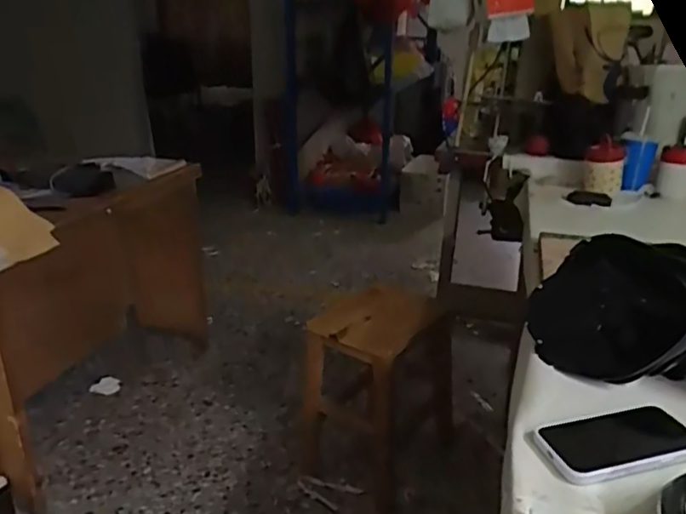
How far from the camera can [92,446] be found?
167.9 centimetres

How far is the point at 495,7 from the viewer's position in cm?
171.5

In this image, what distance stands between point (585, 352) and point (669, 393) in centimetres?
10.6

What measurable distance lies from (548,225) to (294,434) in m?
0.94

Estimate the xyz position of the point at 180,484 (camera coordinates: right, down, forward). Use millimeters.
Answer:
(-427, 599, 1564)

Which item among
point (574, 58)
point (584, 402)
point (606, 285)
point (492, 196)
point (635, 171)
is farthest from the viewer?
point (492, 196)

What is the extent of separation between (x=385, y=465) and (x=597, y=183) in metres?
0.94

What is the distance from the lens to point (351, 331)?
1.44 metres

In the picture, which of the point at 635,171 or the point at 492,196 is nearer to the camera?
the point at 635,171

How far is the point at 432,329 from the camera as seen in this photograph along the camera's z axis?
58.58 inches

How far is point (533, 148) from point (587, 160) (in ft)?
0.74

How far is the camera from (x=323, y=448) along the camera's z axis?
1.59m

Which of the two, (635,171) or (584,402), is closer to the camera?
(584,402)

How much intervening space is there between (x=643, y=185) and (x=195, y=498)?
56.55 inches

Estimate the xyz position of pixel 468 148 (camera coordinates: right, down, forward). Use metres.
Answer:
(0.422, -0.365, 1.999)

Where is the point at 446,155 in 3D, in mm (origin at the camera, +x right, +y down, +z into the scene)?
(326, -320, 1872)

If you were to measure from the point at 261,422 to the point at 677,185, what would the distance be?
1.37 meters

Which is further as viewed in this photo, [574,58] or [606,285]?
[574,58]

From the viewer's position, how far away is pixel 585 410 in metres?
0.69

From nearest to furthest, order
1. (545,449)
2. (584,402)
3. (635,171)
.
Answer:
(545,449) → (584,402) → (635,171)

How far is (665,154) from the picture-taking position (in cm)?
160.8

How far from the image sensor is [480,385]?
2056 millimetres

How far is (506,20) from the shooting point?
1670 mm
